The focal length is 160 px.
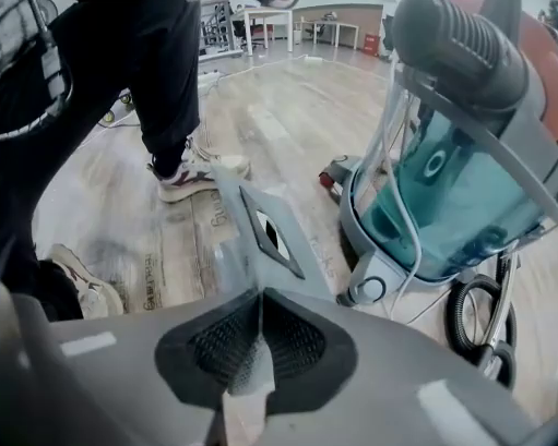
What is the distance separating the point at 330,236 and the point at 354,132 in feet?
1.662

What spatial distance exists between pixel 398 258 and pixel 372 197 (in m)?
0.110

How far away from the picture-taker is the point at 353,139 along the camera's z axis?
587mm

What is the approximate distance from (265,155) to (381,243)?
0.434 metres

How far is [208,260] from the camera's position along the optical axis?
1.155ft

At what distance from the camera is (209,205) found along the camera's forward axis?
425 millimetres

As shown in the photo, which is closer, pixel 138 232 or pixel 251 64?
pixel 138 232

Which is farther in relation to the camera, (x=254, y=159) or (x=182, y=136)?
(x=254, y=159)

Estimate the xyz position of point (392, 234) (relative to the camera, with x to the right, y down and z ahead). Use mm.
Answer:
(175, 20, 233)

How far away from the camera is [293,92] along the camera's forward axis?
848 mm

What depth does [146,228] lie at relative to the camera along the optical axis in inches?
15.20

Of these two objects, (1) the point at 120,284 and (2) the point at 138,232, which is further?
(2) the point at 138,232

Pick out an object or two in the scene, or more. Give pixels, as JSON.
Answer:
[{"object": "grey dust bag", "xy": [240, 248]}]

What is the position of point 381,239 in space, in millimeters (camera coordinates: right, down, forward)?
(171, 29, 257)

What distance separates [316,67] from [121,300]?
7.195 feet

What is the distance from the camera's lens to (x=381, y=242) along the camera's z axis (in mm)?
260

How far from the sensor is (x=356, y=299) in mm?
261

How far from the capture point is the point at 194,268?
34.1 centimetres
